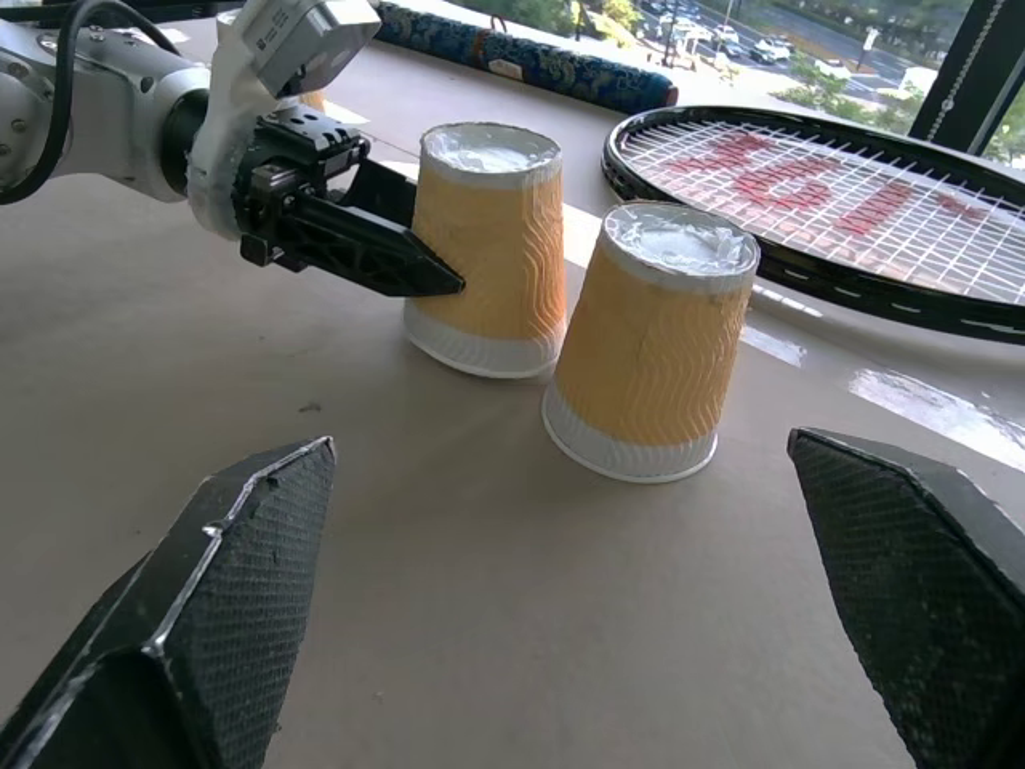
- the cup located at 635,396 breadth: 57mm
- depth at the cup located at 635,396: 219mm
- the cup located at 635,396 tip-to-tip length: 99mm
